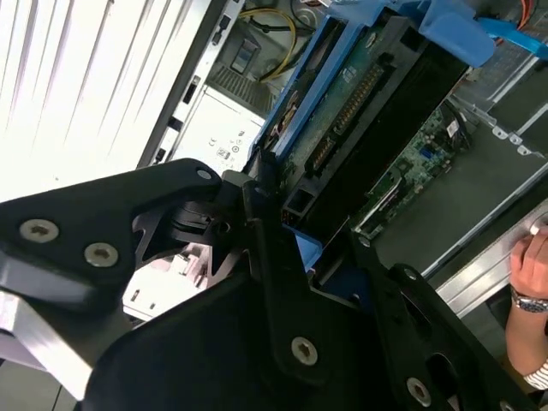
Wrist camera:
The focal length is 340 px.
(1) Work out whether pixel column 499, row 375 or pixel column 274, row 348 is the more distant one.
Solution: Pixel column 499, row 375.
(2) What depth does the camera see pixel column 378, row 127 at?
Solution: Around 10.3 centimeters.
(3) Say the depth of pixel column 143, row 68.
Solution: Around 44.9 centimeters.
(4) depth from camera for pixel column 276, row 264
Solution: Around 8.3 centimeters.
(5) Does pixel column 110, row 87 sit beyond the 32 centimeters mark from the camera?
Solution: Yes.
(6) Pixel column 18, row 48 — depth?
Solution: Around 43.9 centimeters.
